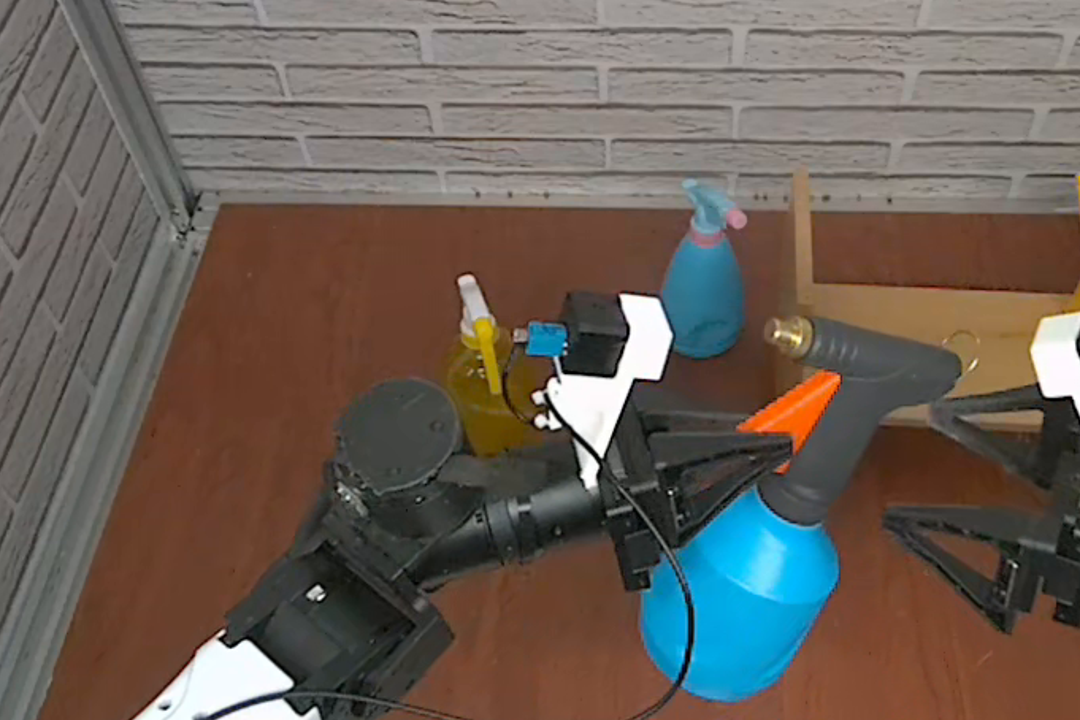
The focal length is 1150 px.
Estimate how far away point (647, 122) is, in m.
1.186
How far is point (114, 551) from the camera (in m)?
0.980
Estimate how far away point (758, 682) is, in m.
0.657
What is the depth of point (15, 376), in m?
0.970
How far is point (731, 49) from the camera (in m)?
1.122
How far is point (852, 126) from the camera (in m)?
1.195
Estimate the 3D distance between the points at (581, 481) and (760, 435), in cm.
9.4
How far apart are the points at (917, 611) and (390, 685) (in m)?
0.532
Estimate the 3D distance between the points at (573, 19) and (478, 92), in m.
0.137
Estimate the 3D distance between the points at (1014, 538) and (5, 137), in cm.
86.5
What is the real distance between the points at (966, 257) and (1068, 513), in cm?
70.2
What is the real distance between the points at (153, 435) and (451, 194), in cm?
40.1
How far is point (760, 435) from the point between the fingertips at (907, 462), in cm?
8.1
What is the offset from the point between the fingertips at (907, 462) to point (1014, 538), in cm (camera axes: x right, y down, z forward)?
3.0, 2.3, -8.4
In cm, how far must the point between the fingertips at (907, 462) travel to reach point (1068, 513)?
9.5
